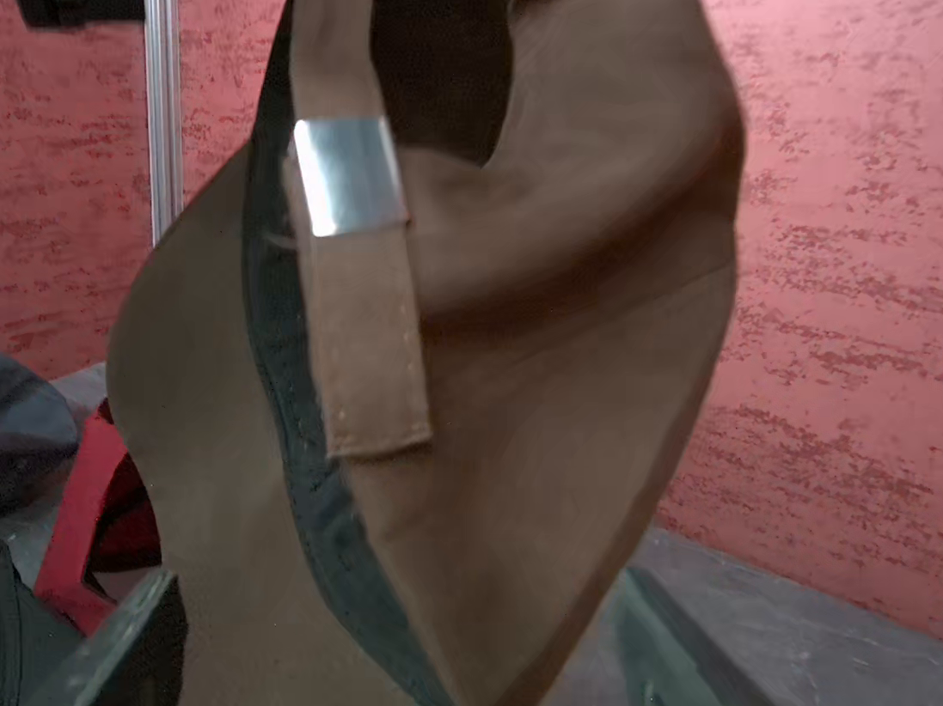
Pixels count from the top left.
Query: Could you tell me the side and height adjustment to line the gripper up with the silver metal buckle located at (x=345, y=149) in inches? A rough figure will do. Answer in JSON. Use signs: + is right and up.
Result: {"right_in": -1, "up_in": 2}
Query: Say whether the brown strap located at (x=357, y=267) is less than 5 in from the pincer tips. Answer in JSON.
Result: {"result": true}
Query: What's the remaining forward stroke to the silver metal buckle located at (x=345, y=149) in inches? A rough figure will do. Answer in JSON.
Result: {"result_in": 2}
